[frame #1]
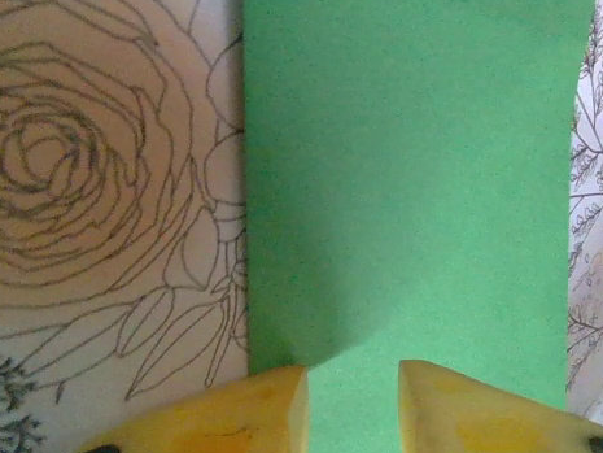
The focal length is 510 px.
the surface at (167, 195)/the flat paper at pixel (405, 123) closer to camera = the surface at (167, 195)
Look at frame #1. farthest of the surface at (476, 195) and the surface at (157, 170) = the surface at (476, 195)
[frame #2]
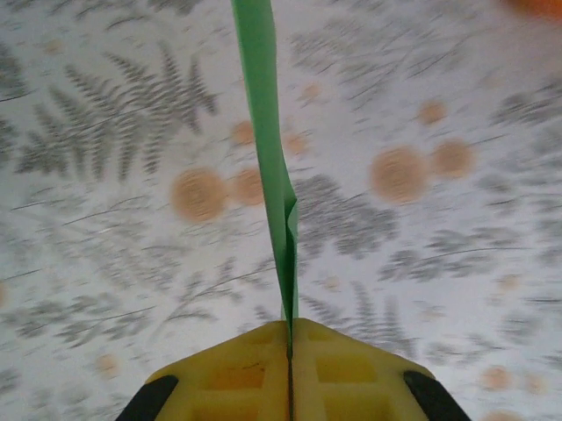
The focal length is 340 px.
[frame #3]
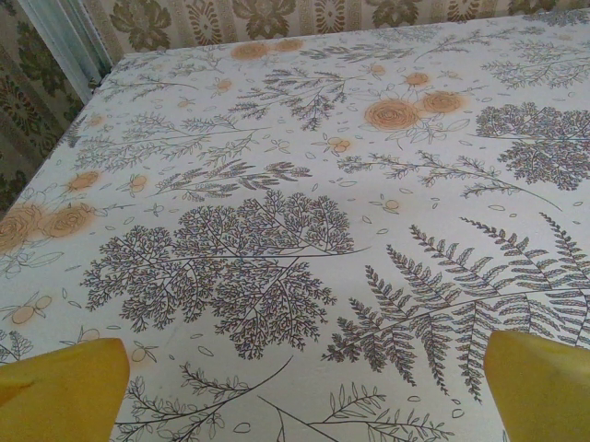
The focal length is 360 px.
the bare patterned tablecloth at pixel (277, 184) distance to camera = 0.24 metres
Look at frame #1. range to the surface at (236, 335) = 0.08 metres
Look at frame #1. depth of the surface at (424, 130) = 0.09 metres
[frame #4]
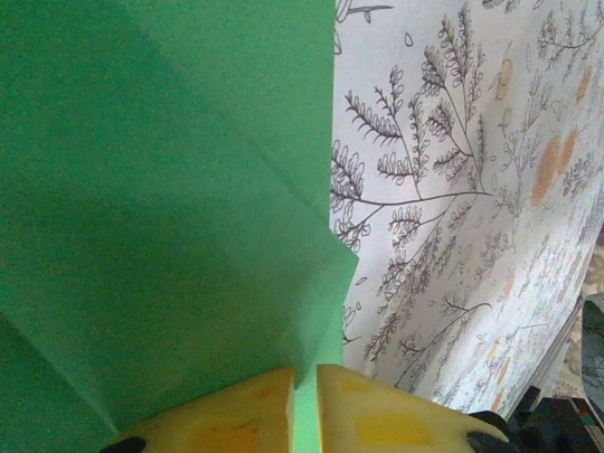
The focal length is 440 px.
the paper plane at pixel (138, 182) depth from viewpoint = 0.06 metres
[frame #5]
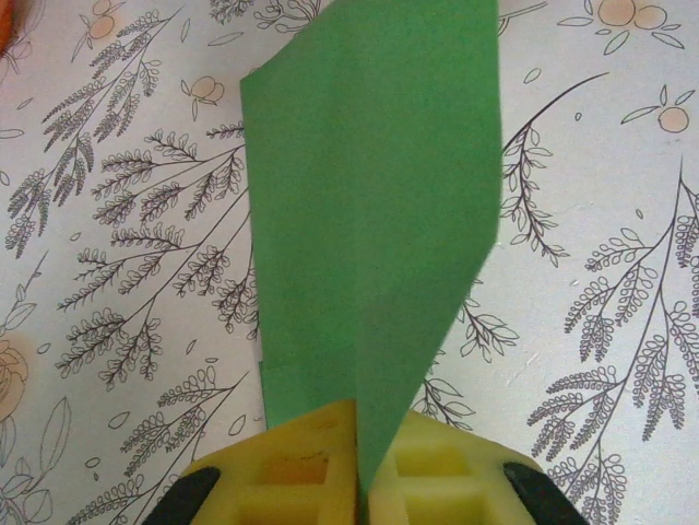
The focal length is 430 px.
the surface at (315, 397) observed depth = 0.11 metres
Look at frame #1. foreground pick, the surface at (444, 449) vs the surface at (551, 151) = the surface at (444, 449)
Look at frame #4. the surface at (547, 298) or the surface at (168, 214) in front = the surface at (168, 214)
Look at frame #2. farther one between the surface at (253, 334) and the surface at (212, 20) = the surface at (212, 20)
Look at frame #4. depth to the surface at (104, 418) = 0.07 metres
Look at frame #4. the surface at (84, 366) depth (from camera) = 0.06 metres
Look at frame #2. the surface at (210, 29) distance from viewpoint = 0.26 metres
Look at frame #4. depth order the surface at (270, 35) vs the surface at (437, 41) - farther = the surface at (437, 41)
